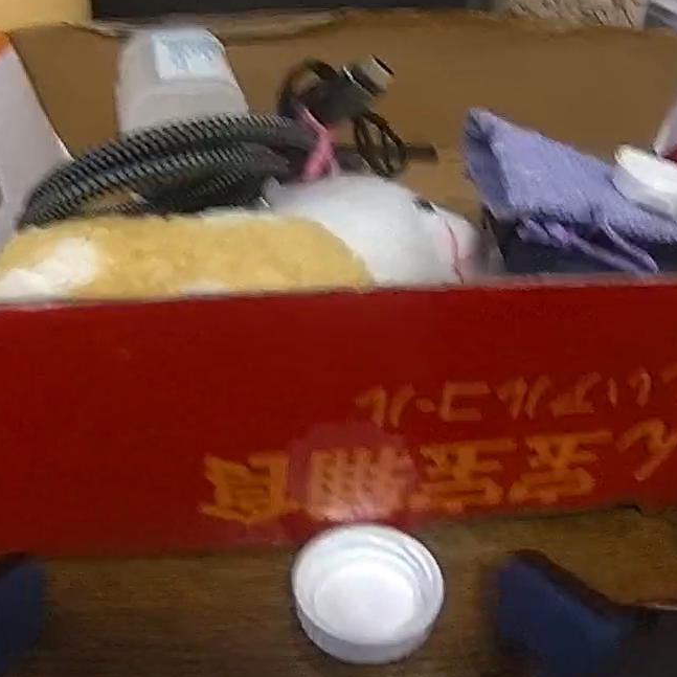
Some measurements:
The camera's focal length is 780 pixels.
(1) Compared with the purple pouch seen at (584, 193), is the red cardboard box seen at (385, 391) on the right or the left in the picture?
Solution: left
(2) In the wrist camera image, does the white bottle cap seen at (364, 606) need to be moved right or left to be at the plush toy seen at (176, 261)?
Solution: left
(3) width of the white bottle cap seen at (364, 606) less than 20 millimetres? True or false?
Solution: false
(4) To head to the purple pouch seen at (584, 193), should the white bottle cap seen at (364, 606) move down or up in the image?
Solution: up
